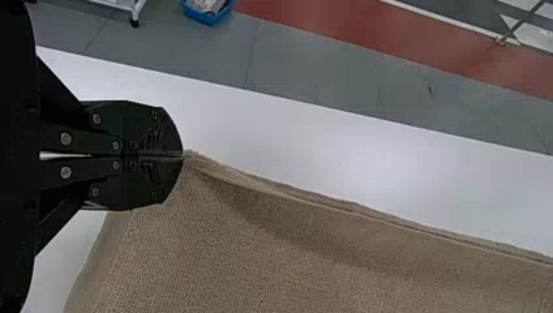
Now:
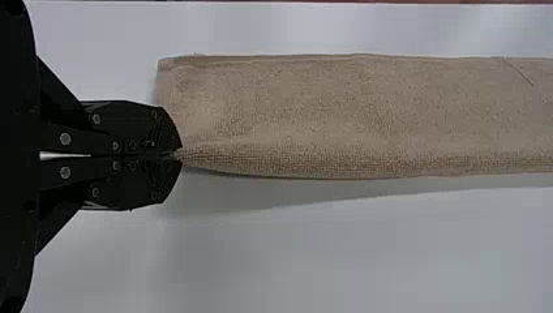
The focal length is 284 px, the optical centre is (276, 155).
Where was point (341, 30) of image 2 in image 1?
[334, 157]
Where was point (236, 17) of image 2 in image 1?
[220, 113]
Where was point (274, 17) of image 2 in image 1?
[264, 122]
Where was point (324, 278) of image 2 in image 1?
out of view
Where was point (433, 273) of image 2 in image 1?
out of view
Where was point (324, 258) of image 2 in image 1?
out of view
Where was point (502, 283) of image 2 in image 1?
out of view
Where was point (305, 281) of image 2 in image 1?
out of view
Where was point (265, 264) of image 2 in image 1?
out of view
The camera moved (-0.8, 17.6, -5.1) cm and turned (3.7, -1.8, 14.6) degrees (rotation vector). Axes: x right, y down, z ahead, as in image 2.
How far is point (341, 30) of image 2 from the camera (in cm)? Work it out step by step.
Match in image 1: (334, 157)
Lens distortion: small
With the camera's turn undone = (334, 157) rotated by (-3.7, 1.8, -14.6) degrees = (344, 159)
Parallax in y = 159 - 30 = 129 px
Pixels from centre = 159 - 155 = 4 px
Depth = (focal length * move down - pixels from centre * move ahead) / parallax = (284 * 17.6 - 4 * (-5.1)) / 129 = (4998.4 - (-20.4)) / 129 = 5018.8 / 129 = 38.9 cm
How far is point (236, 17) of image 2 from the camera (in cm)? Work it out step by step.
Match in image 1: (220, 113)
Lens distortion: small
With the camera's turn undone = (220, 113) rotated by (-3.7, 1.8, -14.6) degrees = (223, 146)
Parallax in y = 146 - 17 = 129 px
Pixels from centre = 146 - 155 = -9 px
Depth = (focal length * move down - pixels from centre * move ahead) / parallax = (284 * 17.6 - (-9) * (-5.1)) / 129 = (4998.4 - 45.9) / 129 = 4952.5 / 129 = 38.4 cm
